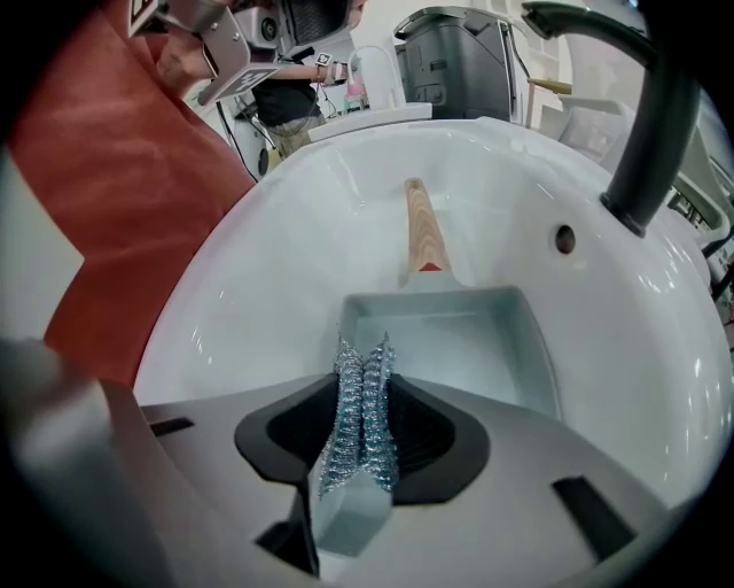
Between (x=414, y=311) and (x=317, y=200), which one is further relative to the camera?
(x=317, y=200)

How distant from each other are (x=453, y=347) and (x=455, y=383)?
31mm

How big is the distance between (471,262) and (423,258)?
0.079 metres

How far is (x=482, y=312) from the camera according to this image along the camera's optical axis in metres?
0.149

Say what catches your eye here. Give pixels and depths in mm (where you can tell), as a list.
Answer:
- basin (619, 304)
- silvery steel-wool scrubber (368, 419): 81 mm

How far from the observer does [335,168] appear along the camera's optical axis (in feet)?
0.759

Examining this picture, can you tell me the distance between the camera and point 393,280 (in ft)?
0.619

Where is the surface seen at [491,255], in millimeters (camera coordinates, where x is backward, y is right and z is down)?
(-166, 136, -41)

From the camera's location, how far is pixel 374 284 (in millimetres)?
192

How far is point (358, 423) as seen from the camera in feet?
0.265

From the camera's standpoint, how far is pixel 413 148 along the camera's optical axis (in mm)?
212

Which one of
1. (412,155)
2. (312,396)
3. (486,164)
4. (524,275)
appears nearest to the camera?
(312,396)

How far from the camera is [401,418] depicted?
7.6 centimetres

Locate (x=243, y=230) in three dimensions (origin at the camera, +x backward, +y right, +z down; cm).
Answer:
(-11.9, -10.2, -5.1)

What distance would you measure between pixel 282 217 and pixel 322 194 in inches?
3.44

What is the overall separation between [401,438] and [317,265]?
16.3 centimetres

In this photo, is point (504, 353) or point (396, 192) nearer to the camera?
point (504, 353)

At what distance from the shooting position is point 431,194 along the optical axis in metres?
0.251
